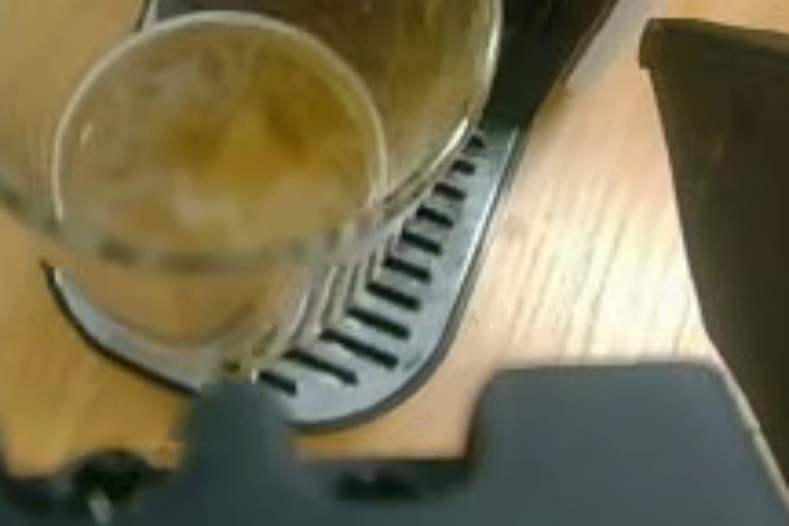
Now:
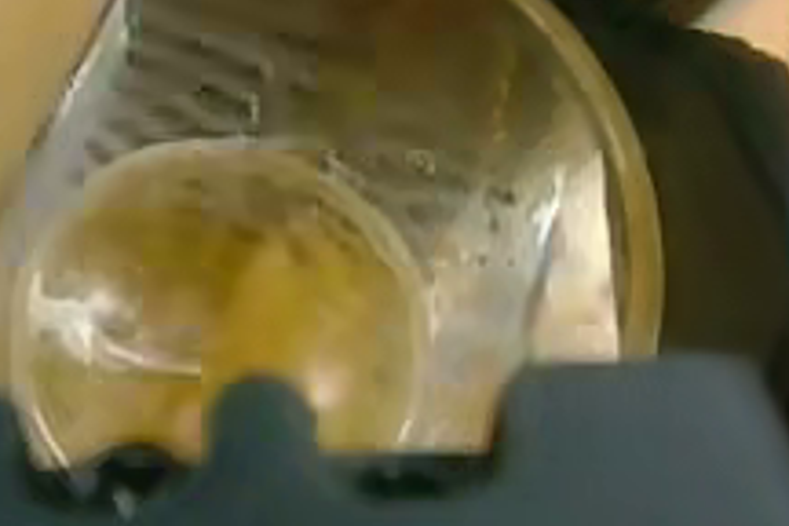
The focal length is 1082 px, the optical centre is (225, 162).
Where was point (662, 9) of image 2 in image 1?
out of view
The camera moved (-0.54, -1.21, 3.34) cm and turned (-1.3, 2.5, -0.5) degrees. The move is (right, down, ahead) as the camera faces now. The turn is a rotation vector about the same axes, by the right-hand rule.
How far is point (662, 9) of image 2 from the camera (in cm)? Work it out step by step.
Match in image 1: out of view, so can't triangulate
Depth by eye ≈ 13.4 cm
